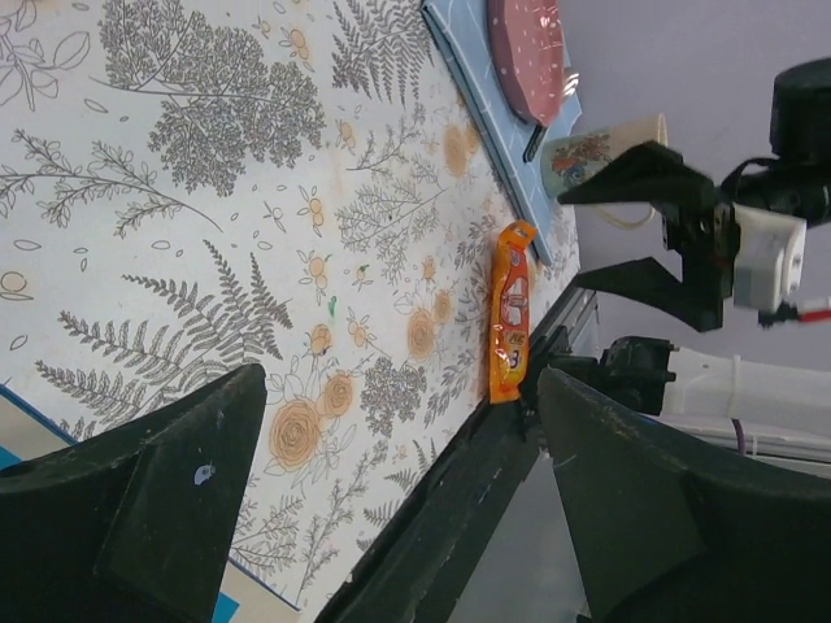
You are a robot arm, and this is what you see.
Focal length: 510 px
Prompt: Which way should the camera pan to bring the floral cloth seen at (240,182) to the middle of the frame: right or left?
Response: left

Prompt: If the robot kept only the left half of the image, would the part of the floral cloth seen at (240,182) still be visible?
Response: yes

